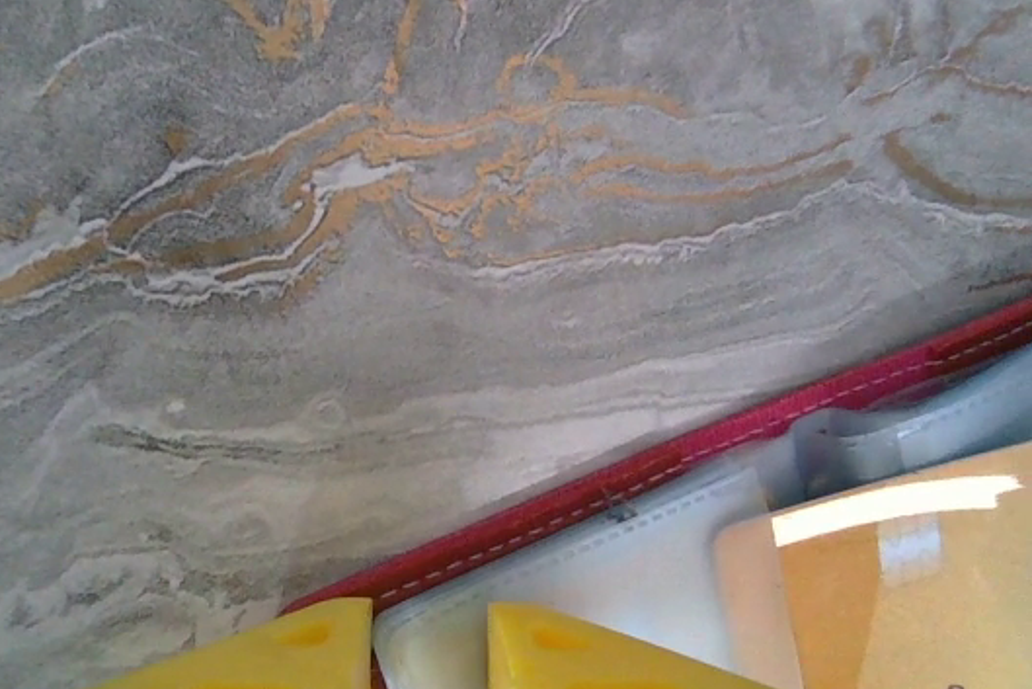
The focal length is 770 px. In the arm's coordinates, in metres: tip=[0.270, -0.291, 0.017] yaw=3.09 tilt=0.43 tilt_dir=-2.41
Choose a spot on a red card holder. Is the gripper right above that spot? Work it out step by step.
Red card holder: pixel (402, 576)
Where the gripper would land: (427, 635)
Gap right in the picture ~ -0.002 m
Gap up in the picture ~ 0.006 m
Picture right, in the arm's axes = (cos(yaw), sin(yaw)) = (cos(3.09), sin(3.09)) = (-0.999, 0.052)
Picture up, in the arm's axes = (-sin(yaw), cos(yaw)) = (-0.052, -0.999)
Move = gap right * picture right + gap up * picture up = -0.002 * (-0.999, 0.052) + 0.006 * (-0.052, -0.999) = (0.002, -0.006) m
New position = tip + move = (0.270, -0.291) + (0.002, -0.006) = (0.272, -0.297) m
Length of the move = sqrt(0.002**2 + (-0.006)**2) = 0.006 m
Lined up (within 0.02 m)? 0.006 < 0.02, so yes
